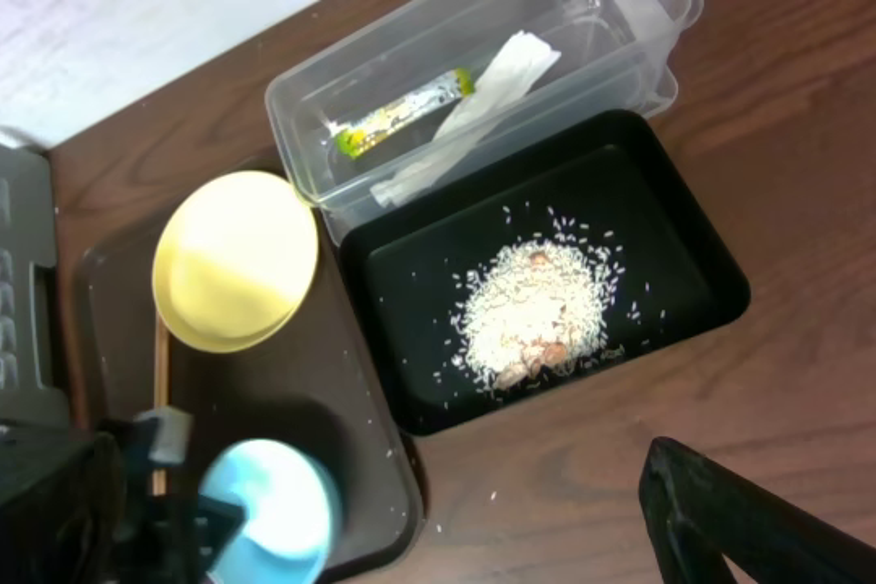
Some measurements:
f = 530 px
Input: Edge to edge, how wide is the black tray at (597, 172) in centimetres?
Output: 19.0 centimeters.
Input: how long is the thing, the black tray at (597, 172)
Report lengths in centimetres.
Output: 28.0 centimeters.
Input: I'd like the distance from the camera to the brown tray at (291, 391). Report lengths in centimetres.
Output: 48.2 centimeters.
